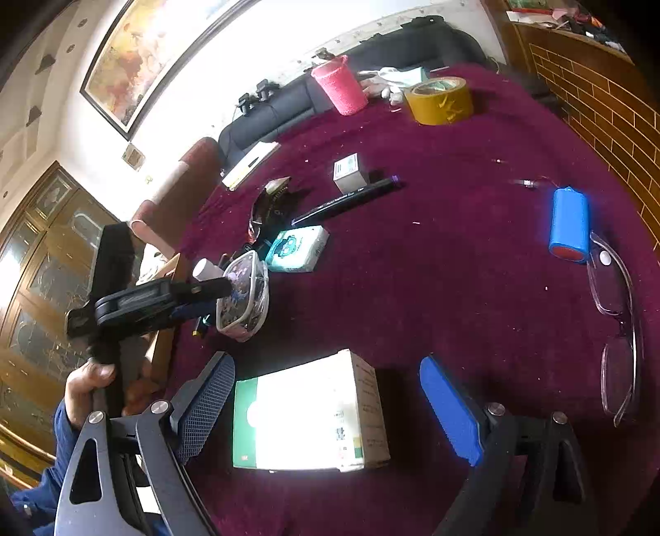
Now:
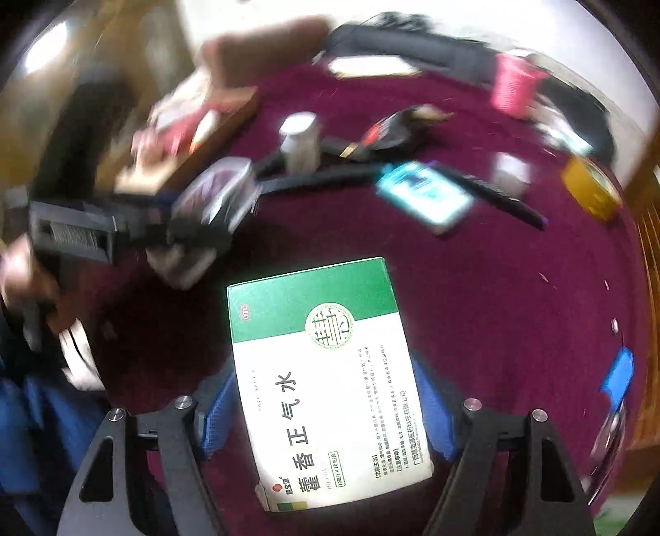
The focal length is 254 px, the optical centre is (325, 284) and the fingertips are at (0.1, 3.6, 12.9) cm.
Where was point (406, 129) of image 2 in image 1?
[269, 208]
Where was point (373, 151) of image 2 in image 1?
[252, 245]
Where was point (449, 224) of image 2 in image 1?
[315, 256]
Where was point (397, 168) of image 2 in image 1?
[273, 243]
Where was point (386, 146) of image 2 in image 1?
[257, 235]
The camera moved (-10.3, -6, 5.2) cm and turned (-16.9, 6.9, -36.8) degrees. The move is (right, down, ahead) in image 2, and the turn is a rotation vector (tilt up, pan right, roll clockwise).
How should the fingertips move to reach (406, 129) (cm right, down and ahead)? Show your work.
Match in image 1: (269, 208)
Lens distortion: too large to triangulate
Estimated depth ≈ 24.5 cm
Right of the camera ≈ 9.5 cm
Down from the camera ≈ -18.1 cm
From the fingertips = (right, down, depth) − fingertips = (9.5, -18.1, 24.5) − (0.1, 3.6, 12.9) = (9.4, -21.7, 11.6) cm
Would the fingertips close on that exact spot? no
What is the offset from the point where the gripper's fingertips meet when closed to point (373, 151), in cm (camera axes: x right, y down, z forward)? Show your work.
Match in image 1: (252, 245)
Lens distortion: too large to triangulate
Estimated depth ≈ 23.6 cm
Right of the camera ≈ 4.9 cm
Down from the camera ≈ -13.9 cm
From the fingertips = (right, down, depth) − fingertips = (4.9, -13.9, 23.6) − (0.1, 3.6, 12.9) = (4.8, -17.5, 10.7) cm
Would the fingertips close on that exact spot? no
